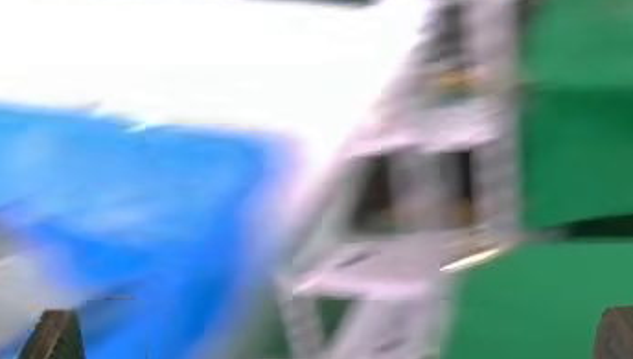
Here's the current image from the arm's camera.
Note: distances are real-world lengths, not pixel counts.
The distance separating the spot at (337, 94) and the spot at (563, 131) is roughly 88.3 centimeters.
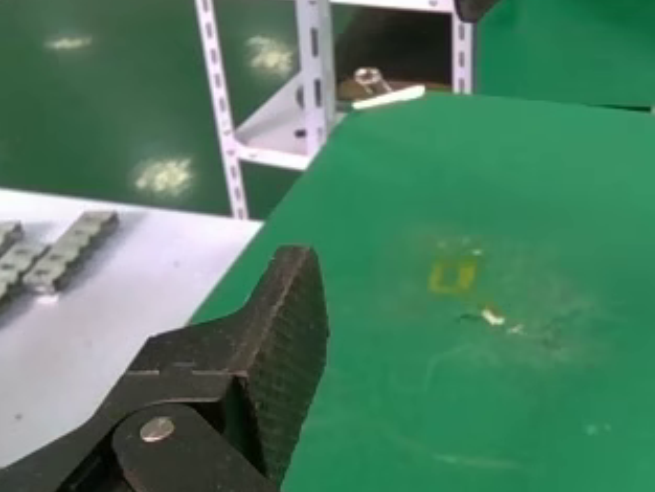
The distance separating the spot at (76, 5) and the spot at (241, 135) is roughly 187.7 centimeters.
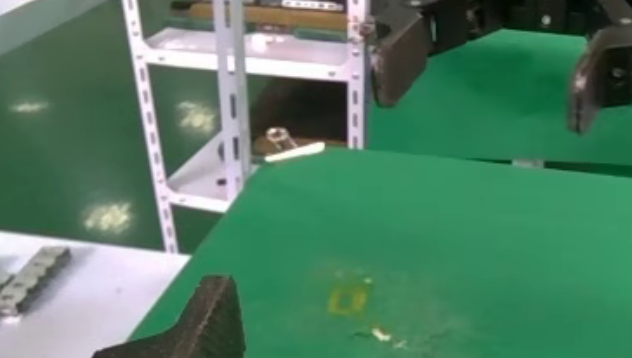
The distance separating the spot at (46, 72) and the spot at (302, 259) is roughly 304.1 centimeters.
